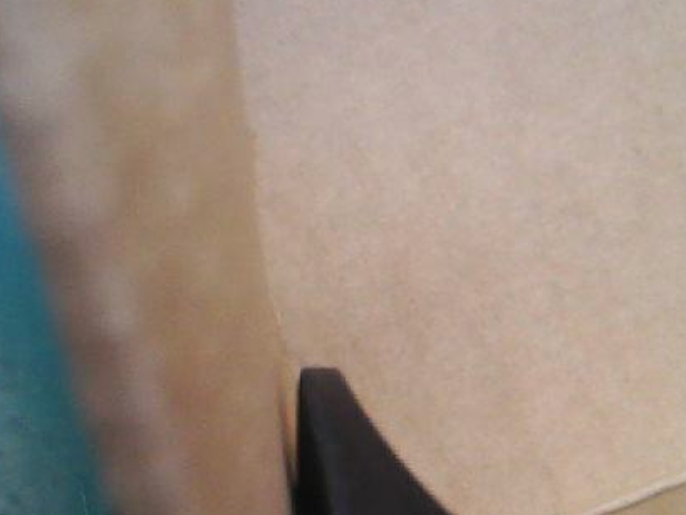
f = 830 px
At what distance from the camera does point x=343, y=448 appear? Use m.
0.094

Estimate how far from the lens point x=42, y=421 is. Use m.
0.190

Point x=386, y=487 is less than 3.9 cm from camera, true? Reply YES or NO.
NO

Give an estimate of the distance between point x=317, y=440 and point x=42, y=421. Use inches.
4.6

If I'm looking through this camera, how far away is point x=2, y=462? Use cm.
19.0

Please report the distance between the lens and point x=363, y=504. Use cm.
8.3

